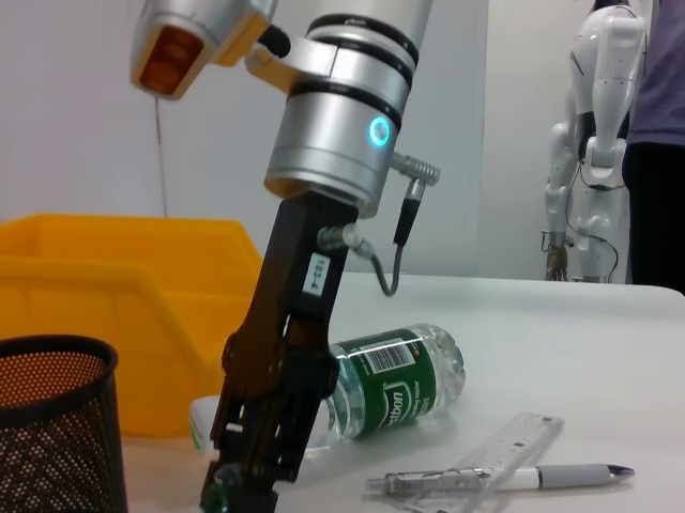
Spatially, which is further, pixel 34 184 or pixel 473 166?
pixel 473 166

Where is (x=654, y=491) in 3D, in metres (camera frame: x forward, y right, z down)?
(0.357, 0.173, 0.126)

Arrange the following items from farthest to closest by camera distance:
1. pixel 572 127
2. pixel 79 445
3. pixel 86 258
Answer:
pixel 572 127
pixel 86 258
pixel 79 445

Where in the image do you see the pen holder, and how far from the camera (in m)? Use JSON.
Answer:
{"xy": [54, 429], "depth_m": 0.258}

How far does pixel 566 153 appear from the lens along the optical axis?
212.9 centimetres

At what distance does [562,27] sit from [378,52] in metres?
2.235

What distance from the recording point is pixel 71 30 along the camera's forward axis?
2.061 ft

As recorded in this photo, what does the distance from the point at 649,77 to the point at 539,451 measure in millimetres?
1327

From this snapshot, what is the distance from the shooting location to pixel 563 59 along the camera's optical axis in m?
2.301

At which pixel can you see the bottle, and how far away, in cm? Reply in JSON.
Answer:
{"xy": [391, 386], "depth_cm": 39.9}

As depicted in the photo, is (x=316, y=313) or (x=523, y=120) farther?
(x=523, y=120)

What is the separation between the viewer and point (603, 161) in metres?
1.719

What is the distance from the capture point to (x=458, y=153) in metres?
0.777

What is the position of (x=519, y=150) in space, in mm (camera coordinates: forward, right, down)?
(2400, 676, -401)

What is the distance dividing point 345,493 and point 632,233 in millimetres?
1436

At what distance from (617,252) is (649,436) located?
4.725 ft

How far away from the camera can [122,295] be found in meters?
0.395

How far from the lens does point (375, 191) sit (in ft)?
1.011

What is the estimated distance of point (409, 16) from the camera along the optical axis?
0.312 meters
